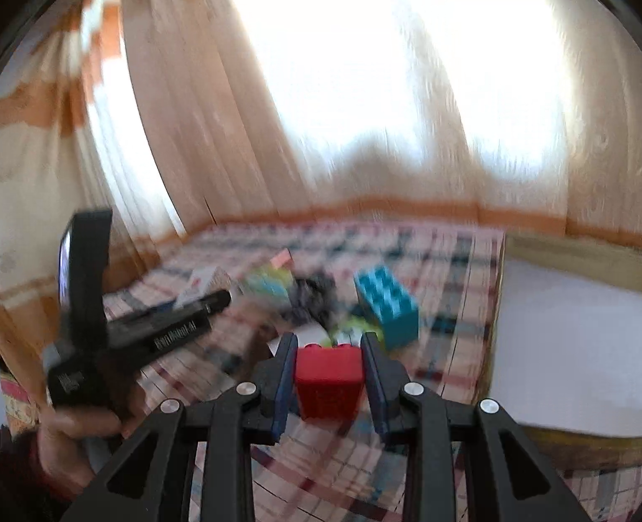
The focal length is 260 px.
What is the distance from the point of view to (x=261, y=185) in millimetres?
492

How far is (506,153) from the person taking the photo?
0.24 meters

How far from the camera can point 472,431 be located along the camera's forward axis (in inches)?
2.22

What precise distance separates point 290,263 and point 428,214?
0.709 ft

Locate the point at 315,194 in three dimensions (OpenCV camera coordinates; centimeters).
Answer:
(-1.0, -11.4, 43.2)

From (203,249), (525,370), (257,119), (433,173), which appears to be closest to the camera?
(525,370)

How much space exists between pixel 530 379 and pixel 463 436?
5.00 inches

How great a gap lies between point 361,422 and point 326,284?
0.435 feet

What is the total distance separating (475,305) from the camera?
8.24 inches

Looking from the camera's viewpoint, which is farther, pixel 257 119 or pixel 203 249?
pixel 203 249

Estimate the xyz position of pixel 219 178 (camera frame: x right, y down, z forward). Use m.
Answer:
(-0.227, -0.187, 0.525)

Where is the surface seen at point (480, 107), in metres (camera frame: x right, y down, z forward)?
(0.192, -0.191, 0.228)

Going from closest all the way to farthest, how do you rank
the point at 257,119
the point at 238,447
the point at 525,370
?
1. the point at 238,447
2. the point at 525,370
3. the point at 257,119

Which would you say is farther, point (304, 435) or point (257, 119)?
point (257, 119)

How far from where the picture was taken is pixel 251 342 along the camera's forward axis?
22.6 centimetres

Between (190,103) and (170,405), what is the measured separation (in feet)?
1.91

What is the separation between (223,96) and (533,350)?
0.58 m

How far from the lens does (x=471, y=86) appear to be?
0.716 ft

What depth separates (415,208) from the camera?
37.1 cm

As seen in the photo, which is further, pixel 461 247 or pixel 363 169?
pixel 363 169

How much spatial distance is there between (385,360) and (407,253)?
0.24m

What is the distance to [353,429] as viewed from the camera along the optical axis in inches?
5.75

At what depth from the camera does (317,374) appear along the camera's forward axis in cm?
9.9
